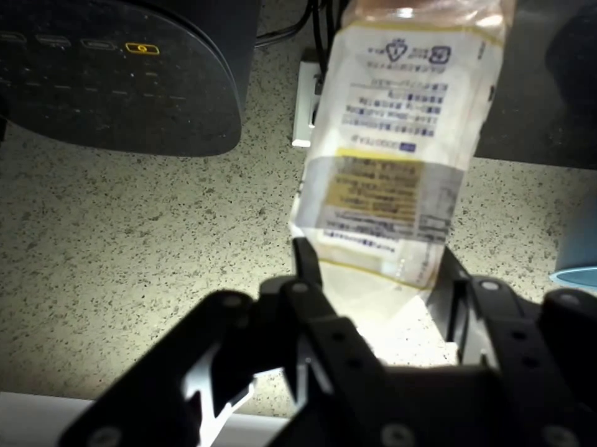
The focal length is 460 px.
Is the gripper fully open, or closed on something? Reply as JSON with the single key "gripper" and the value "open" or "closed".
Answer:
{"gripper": "closed"}
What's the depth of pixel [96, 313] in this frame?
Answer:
Approx. 51.2 cm
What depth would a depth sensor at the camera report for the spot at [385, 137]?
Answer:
Approx. 14.9 cm
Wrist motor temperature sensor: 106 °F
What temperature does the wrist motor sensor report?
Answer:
The wrist motor sensor reports 106 °F.
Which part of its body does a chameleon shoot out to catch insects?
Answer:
A chameleon shoots out its long, sticky tongue to catch insects.
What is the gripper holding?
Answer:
a plastic package with a printed label
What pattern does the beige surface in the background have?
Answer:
It is covered in small dark speckles.
